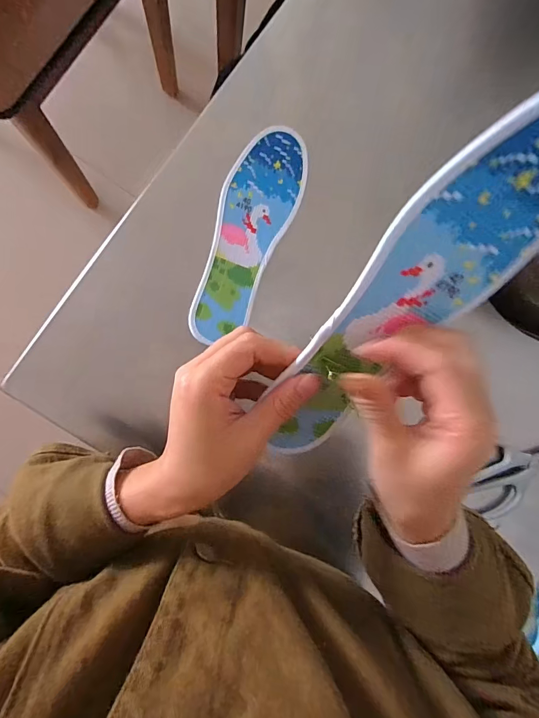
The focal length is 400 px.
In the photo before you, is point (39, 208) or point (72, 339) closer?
point (72, 339)

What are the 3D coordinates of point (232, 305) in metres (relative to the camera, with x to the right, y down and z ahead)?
(-0.039, -0.056, 0.415)

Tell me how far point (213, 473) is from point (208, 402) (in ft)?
0.14

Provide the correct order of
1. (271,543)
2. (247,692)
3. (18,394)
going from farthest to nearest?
(18,394)
(271,543)
(247,692)

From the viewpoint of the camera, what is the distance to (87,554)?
0.26m

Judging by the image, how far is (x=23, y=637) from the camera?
19.2 centimetres

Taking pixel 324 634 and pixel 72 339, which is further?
pixel 72 339

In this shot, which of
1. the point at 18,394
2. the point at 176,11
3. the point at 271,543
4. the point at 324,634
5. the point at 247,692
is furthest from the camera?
the point at 176,11

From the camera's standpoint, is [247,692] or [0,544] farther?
[0,544]

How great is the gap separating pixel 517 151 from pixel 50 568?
0.34m

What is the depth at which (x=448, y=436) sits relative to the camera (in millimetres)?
195

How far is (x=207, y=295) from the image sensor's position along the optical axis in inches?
16.17

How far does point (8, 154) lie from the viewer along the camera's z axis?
1121mm

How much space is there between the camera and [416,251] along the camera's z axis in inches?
7.67

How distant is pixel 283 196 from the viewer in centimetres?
42.4

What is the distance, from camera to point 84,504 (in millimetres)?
247

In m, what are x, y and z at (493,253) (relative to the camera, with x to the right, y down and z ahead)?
(0.114, -0.054, 0.201)

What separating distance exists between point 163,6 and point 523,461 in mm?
1011

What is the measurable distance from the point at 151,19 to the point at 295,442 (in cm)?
94.7

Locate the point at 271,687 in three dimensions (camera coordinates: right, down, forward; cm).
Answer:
(0.1, 15.9, 19.2)

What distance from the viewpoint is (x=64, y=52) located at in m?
0.61

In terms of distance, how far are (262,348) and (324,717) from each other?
6.98 inches

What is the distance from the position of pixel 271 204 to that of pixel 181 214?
118mm
